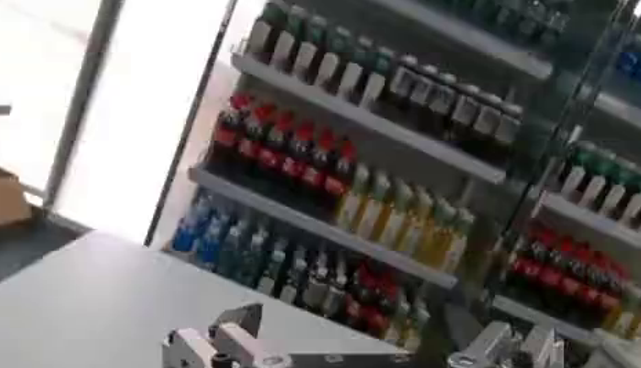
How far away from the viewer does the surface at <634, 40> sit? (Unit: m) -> 1.398 metres.
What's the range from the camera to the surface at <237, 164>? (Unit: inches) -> 55.3 inches.
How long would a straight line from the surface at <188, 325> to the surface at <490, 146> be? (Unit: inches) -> 47.1 inches.
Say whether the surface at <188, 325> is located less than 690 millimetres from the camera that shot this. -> Yes.
